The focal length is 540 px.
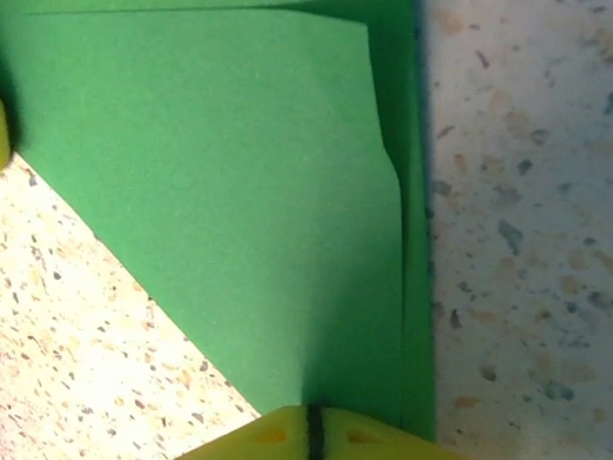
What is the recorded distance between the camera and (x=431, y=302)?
73mm

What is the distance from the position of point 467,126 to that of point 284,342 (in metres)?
0.046

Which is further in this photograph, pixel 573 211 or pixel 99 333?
pixel 99 333

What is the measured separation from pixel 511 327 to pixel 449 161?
23mm

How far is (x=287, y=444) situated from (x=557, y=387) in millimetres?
37

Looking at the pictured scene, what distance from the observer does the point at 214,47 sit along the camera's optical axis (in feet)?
0.237

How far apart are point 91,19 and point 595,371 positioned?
85 mm

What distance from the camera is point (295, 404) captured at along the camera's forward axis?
0.305 ft

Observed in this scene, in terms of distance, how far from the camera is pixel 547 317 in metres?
0.066

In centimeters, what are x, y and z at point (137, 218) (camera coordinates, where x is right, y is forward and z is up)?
(-2.9, 9.2, 0.2)

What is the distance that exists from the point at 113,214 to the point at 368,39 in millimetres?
56

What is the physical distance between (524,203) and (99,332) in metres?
0.089

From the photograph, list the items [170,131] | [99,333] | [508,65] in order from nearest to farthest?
[508,65] → [170,131] → [99,333]

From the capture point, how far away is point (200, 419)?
0.109 m

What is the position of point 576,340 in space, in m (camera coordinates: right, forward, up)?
(0.034, 0.066, -0.014)

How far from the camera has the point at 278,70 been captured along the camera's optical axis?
6.9cm

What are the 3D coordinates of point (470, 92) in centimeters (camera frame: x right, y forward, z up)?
(1.8, 6.0, 1.5)

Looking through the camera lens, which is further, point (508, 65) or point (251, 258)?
point (251, 258)

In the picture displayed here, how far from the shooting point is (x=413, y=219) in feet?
0.226

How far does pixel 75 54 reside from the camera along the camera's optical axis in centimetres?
8.4

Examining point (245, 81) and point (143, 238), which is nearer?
point (245, 81)

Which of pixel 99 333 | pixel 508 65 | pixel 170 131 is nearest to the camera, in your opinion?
pixel 508 65

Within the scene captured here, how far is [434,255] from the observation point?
0.230 feet
